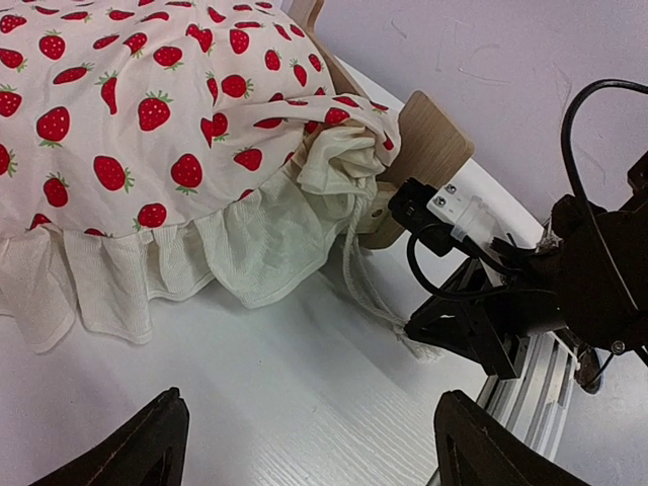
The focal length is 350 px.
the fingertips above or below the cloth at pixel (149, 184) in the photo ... below
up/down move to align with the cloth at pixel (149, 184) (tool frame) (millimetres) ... up 46
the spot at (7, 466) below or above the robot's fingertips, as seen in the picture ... below
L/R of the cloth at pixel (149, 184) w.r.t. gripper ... left
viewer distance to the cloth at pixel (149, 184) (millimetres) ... 150
